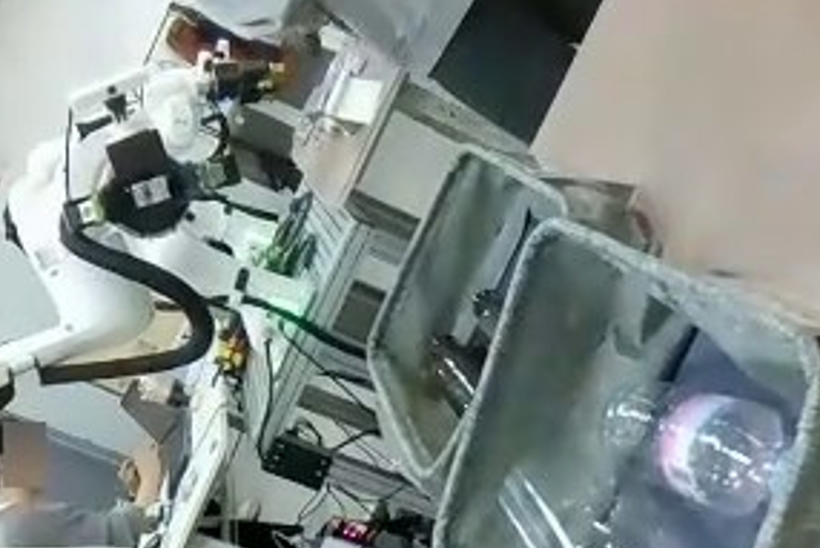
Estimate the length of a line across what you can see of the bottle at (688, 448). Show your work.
Physical size ≈ 5.4 cm
Endpoints: (676, 488), (706, 395)
Apparent size = √((706 − 676)² + (488 − 395)²) = 98 px
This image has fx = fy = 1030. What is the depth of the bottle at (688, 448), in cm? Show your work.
Distance from the camera = focal length × physical size ÷ apparent size = 1030 × 5.4 ÷ 98 = 56.8 cm
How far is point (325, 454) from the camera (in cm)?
252.2
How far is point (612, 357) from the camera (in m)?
0.626
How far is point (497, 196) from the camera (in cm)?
92.2
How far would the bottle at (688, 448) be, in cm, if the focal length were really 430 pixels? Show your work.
Distance from the camera = focal length × physical size ÷ apparent size = 430 × 5.4 ÷ 98 = 23.7 cm
